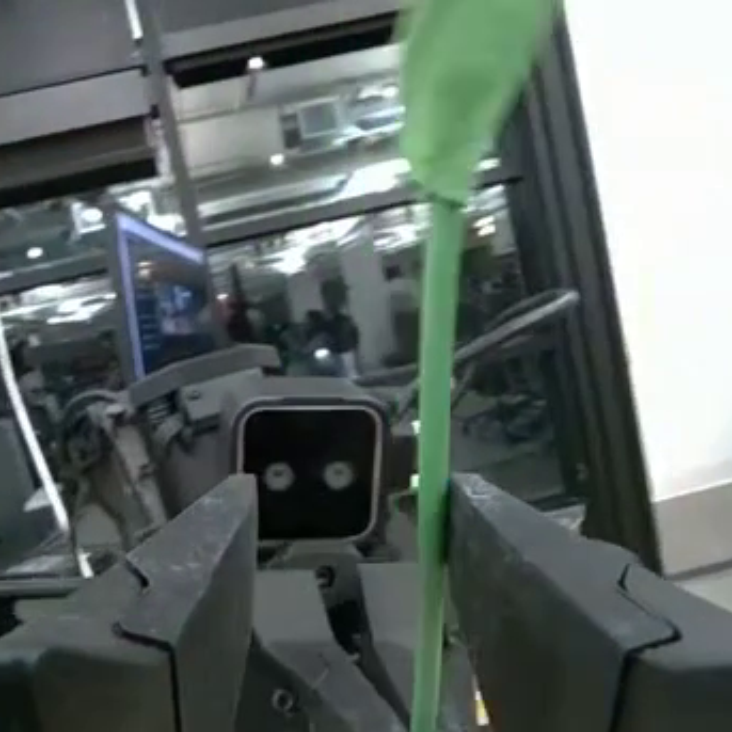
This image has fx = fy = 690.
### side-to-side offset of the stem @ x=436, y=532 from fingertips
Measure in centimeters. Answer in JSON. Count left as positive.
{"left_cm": -1.4}

